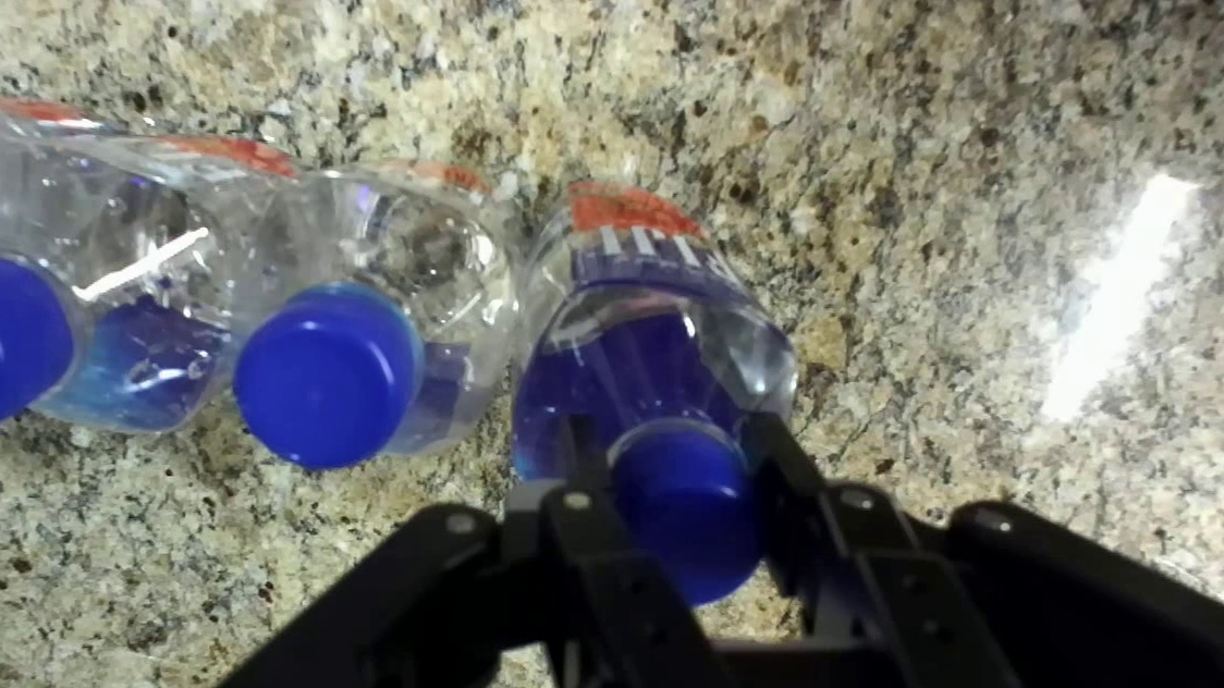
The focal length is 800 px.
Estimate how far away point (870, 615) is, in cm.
9.6
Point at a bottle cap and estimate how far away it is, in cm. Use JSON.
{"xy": [684, 499], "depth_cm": 14.2}
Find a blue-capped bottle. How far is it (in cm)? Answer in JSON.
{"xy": [655, 352], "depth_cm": 17.2}
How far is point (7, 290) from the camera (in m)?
0.141
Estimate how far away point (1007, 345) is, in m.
0.321
